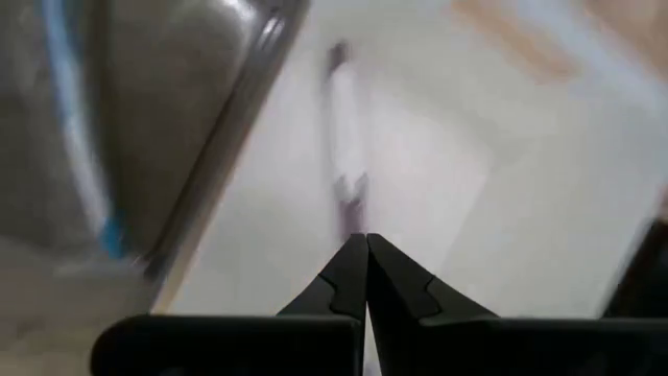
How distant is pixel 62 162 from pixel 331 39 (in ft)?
0.422

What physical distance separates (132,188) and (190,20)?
0.253ft

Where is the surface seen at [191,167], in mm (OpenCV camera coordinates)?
(-64, -10, 153)

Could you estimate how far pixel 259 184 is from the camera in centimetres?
16.2

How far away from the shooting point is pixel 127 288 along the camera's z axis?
0.154 meters

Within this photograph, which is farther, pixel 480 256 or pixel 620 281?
pixel 620 281

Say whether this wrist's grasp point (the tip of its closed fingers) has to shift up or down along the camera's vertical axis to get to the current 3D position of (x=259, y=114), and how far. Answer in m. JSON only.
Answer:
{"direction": "up", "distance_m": 0.053}

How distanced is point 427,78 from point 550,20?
83 mm

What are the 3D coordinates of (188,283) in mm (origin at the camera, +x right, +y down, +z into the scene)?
(-69, 45, 161)

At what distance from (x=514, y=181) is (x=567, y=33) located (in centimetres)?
8.9

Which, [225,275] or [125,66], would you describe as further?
[225,275]

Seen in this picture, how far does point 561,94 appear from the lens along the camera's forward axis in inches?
7.79

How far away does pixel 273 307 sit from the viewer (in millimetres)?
174

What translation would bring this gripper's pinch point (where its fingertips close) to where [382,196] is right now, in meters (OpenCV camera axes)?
(0.015, -0.015, 0.070)

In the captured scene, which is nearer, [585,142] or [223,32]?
[223,32]

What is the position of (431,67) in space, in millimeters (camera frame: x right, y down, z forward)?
(50, -63, 174)

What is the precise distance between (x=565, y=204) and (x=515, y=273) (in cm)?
5.3

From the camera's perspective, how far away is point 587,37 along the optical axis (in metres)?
0.196

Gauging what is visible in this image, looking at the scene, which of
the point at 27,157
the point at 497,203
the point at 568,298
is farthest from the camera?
the point at 568,298

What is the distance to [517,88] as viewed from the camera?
0.622 ft

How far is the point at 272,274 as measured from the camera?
17.1cm

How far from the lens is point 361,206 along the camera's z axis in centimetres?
17.7

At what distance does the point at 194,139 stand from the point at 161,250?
5.3 cm

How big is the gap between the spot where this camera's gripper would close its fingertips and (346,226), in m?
0.067

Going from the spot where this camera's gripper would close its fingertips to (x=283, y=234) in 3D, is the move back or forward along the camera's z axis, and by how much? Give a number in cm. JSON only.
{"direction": "forward", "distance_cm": 6.0}

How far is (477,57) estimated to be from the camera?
18.0 cm

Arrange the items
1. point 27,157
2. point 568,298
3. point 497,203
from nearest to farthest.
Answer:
point 27,157 < point 497,203 < point 568,298
